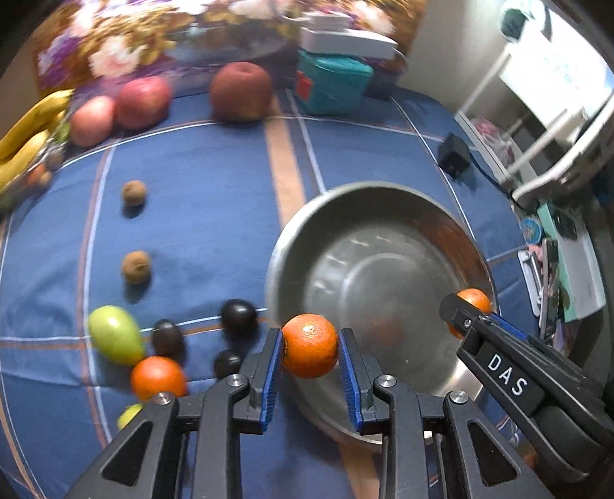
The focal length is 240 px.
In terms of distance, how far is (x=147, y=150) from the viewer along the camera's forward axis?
0.216 meters

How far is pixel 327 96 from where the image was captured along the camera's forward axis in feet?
0.864

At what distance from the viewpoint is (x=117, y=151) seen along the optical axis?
20.8 cm

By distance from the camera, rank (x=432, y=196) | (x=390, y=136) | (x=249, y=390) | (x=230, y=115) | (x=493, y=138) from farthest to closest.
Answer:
(x=493, y=138) → (x=390, y=136) → (x=432, y=196) → (x=230, y=115) → (x=249, y=390)

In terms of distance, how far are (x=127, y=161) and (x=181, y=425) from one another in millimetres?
271

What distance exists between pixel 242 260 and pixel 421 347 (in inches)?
6.99

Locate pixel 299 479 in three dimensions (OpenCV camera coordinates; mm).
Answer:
(-6, 178, 125)

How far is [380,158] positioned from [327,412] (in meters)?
0.278

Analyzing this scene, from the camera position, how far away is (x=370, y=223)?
0.227 metres

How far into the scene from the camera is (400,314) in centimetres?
20.3

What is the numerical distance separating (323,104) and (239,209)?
0.186 meters

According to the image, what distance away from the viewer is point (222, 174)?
0.220m

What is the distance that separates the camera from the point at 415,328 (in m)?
0.200

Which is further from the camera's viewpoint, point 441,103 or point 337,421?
point 441,103

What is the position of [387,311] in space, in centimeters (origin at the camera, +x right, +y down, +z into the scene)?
(7.2, 5.4, 20.1)

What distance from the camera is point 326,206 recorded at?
0.634ft

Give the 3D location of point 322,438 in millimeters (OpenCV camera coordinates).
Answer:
(12, 144, 145)

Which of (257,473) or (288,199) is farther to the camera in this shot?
(288,199)

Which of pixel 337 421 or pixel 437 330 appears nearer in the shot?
pixel 337 421

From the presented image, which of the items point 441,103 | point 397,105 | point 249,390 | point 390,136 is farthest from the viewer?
point 441,103

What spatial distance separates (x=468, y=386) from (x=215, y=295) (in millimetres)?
242

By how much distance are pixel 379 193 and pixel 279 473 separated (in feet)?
0.844

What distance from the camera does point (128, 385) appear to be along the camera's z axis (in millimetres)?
128
